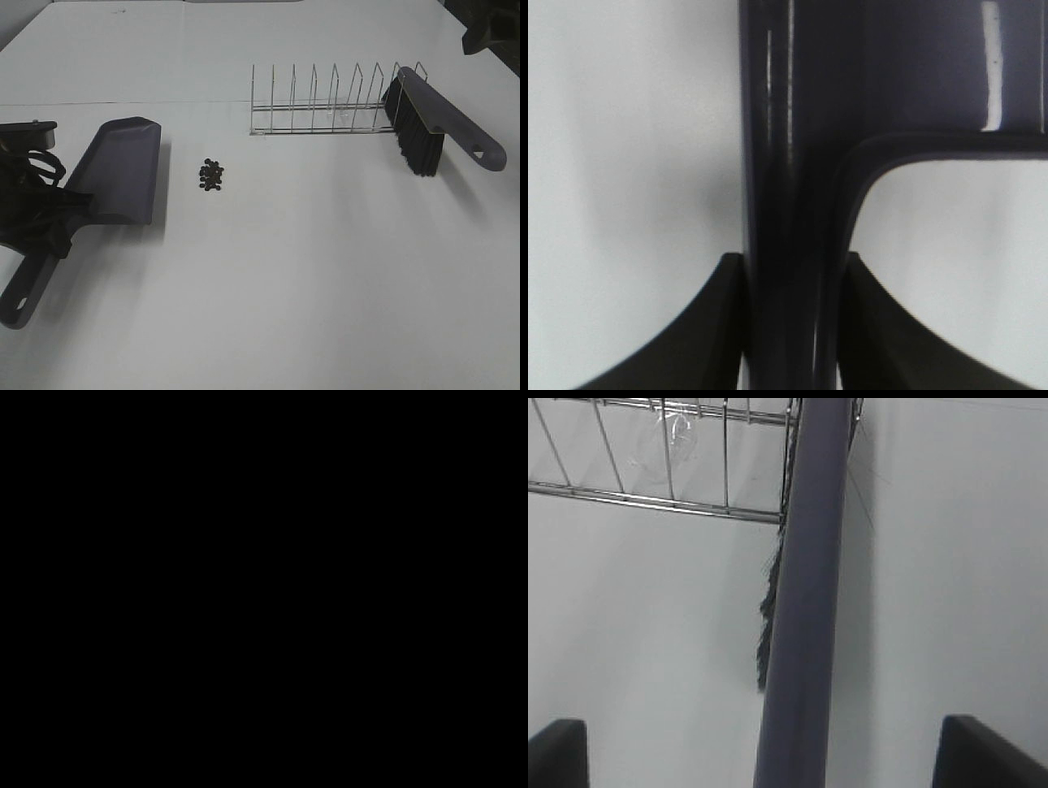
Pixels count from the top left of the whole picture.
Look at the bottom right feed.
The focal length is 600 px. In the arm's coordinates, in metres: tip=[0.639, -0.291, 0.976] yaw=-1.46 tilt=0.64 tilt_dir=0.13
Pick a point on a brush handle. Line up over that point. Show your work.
Brush handle: at (804, 626)
Where the gripper would land: (757, 767)
Error right in the image ~ 0.022 m
Error up in the image ~ 0.063 m
Image right, in the arm's axes = (cos(yaw), sin(yaw)) = (cos(-1.46), sin(-1.46)) = (0.111, -0.994)
Image up, in the arm's axes = (-sin(yaw), cos(yaw)) = (0.994, 0.111)
Move = error right * image right + error up * image up = 0.022 * (0.111, -0.994) + 0.063 * (0.994, 0.111) = (0.065, -0.015) m
New position = tip + move = (0.639, -0.291) + (0.065, -0.015) = (0.704, -0.306) m
Distance to move = sqrt(0.065**2 + (-0.015)**2) = 0.067 m
Already lined up (within 0.02 m)? 0.067 >= 0.02, so no
